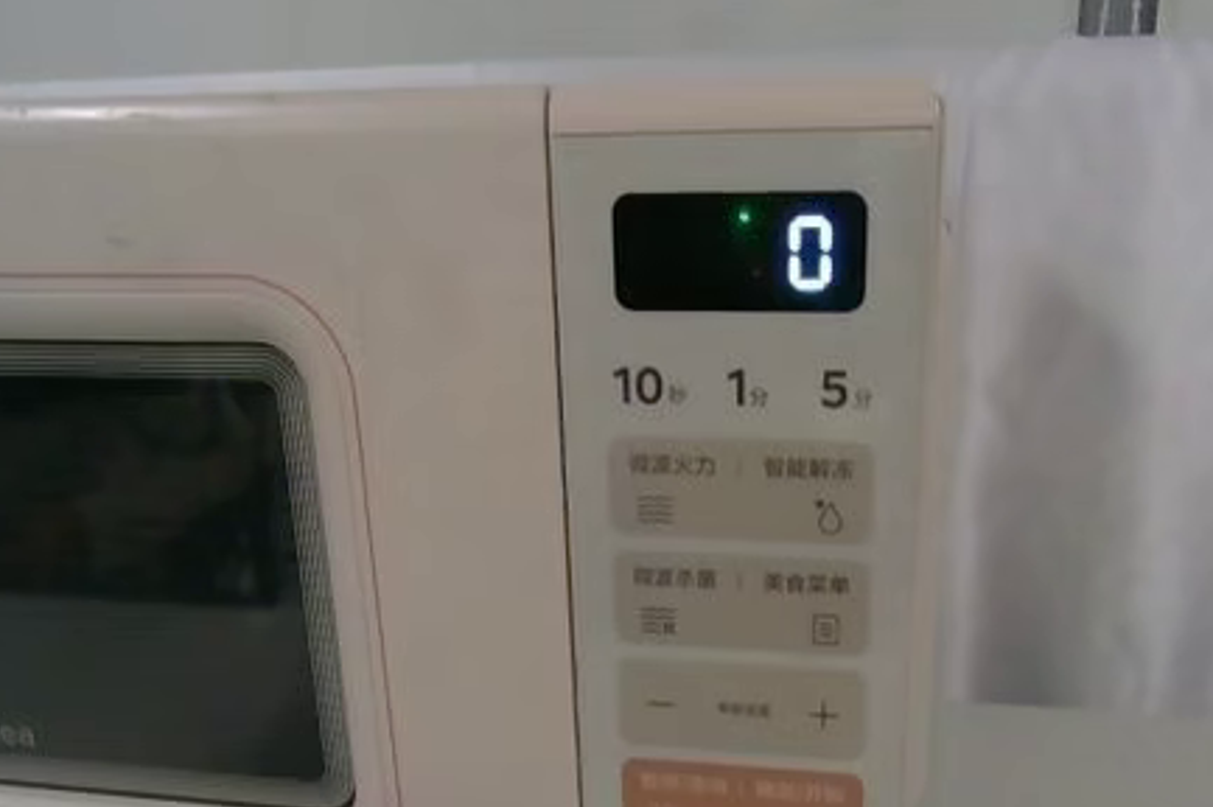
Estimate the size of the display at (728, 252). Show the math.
Physical size ~ 5.2 cm
Edges: (614, 252), (864, 252)
Size in pixels = 864 - 614 = 250 px
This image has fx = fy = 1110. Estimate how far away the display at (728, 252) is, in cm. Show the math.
Distance = focal length * physical size / size in pixels = 1110 * 5.2 / 250 = 23.1 cm
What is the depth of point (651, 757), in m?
0.268
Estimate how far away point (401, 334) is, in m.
0.246
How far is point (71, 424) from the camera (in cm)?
27.1
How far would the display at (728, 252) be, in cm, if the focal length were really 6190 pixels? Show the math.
Distance = focal length * physical size / size in pixels = 6190 * 5.2 / 250 = 128.8 cm
